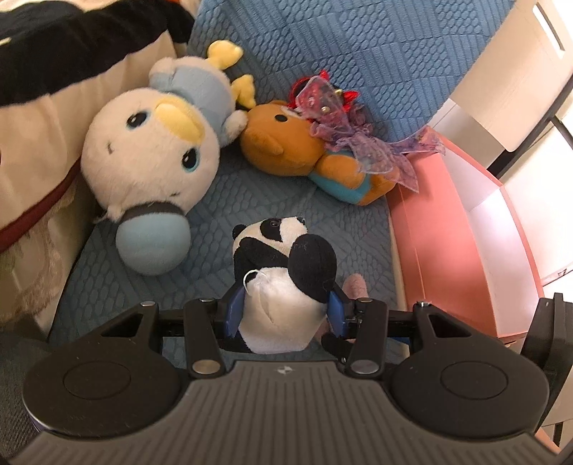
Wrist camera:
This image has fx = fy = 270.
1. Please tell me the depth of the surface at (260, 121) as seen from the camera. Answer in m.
0.293 m.
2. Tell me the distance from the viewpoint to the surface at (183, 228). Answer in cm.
21.7 cm.
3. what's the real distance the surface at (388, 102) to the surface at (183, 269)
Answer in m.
0.352 m.
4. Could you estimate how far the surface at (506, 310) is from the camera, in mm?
417 mm.
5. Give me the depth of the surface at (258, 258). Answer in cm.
14.3 cm.
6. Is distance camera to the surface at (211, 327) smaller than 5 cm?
No.
